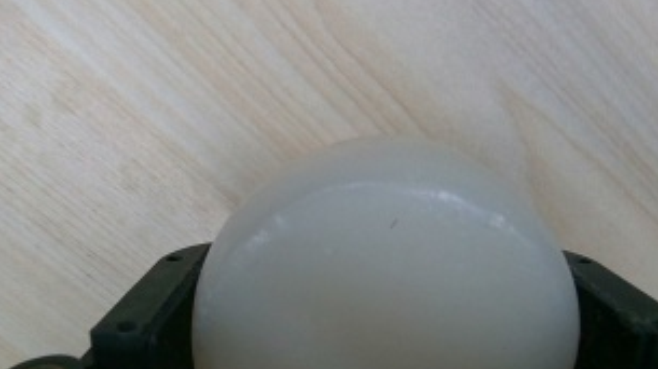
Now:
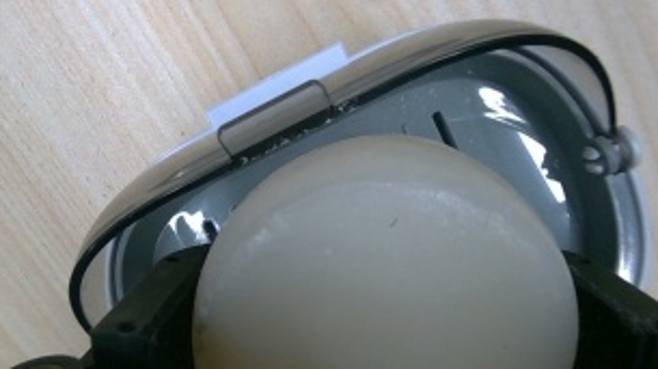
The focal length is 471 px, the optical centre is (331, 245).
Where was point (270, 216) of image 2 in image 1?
moved
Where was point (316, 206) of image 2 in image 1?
moved
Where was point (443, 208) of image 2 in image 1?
moved
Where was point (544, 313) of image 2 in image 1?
moved
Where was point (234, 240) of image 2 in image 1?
moved
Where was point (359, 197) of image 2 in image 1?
moved
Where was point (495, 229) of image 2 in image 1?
moved
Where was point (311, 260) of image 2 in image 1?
moved
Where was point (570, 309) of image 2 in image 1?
on the gripper
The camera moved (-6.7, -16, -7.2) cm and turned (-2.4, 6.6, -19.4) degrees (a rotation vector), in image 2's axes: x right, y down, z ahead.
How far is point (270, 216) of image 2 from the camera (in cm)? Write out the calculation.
Match in image 1: it moved, so can't triangulate
Depth by eye ≈ 7.0 cm
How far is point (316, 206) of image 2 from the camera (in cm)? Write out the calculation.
Match in image 1: it moved, so can't triangulate
Depth by eye ≈ 6.8 cm
